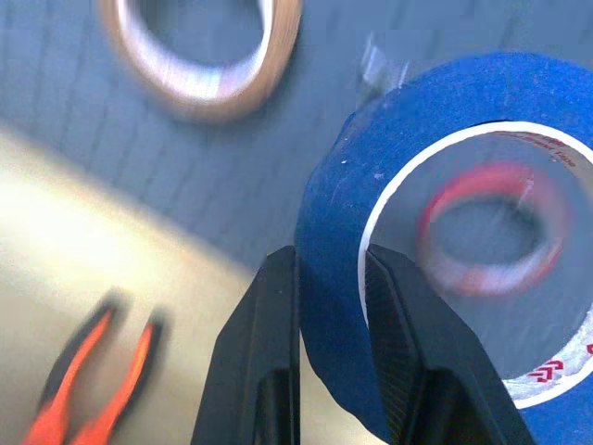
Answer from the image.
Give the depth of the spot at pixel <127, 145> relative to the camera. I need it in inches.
about 10.2 inches
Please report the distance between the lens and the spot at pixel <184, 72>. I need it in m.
about 0.207 metres
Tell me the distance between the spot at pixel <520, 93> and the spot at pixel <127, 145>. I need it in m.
about 0.243 metres
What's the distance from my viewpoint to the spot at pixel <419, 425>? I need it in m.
about 0.064 metres
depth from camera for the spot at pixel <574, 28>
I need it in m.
about 0.180 metres
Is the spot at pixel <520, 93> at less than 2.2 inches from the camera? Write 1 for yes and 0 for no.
0
